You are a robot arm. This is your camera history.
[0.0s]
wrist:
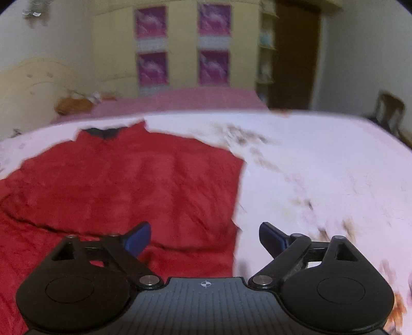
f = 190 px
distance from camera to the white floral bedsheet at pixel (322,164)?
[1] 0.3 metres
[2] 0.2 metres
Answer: 1
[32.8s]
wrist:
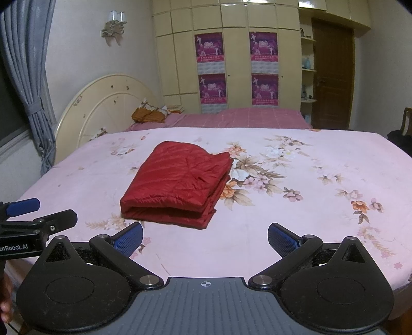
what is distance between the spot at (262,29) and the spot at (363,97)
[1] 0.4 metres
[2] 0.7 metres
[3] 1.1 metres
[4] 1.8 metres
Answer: 4
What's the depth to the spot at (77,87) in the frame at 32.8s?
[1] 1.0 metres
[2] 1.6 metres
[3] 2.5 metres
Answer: 1
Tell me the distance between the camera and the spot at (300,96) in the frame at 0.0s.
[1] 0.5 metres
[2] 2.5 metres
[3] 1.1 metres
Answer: 2
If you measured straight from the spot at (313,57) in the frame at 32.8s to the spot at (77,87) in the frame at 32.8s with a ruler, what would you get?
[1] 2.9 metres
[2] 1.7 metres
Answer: 1
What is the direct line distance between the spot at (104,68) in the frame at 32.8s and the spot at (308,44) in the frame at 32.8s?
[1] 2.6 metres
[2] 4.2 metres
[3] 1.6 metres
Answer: 1
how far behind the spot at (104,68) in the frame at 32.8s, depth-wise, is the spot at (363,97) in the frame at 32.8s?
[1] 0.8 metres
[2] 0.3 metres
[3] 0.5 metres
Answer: 1
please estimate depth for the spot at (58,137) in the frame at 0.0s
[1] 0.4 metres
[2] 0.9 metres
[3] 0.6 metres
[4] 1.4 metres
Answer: 1
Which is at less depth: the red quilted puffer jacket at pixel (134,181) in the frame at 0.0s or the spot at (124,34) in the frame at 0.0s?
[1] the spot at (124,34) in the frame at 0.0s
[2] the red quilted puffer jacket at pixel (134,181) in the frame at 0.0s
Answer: 2
